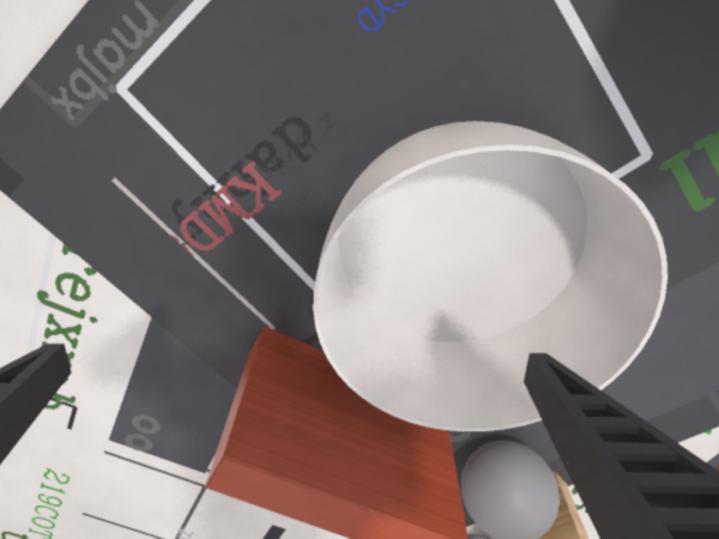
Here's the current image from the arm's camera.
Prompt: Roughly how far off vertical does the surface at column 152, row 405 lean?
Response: 90 degrees

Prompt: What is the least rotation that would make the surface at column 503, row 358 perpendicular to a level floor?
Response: 8 degrees

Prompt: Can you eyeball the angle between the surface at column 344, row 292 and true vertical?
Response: 11 degrees

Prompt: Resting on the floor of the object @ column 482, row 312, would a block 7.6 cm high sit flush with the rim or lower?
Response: nope

